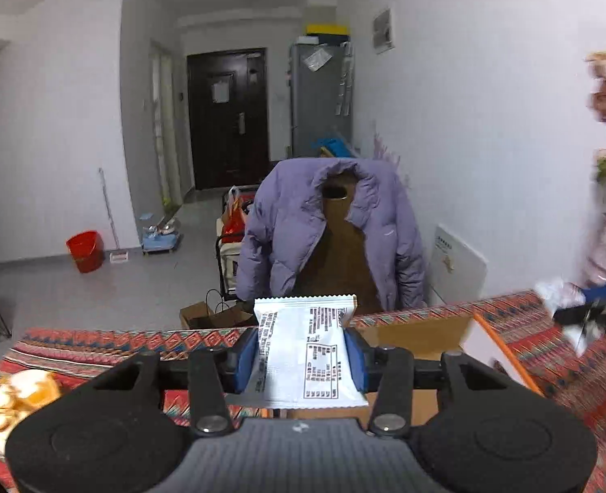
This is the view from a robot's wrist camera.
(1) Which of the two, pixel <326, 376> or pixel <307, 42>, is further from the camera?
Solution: pixel <307, 42>
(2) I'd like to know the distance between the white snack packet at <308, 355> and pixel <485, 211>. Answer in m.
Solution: 1.16 meters
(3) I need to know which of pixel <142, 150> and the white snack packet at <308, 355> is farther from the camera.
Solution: pixel <142, 150>
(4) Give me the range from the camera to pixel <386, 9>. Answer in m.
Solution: 1.52 meters
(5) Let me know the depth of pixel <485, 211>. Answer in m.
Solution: 1.02 meters
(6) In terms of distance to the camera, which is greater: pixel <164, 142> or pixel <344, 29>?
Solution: pixel <164, 142>
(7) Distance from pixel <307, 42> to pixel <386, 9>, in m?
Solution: 0.95 meters
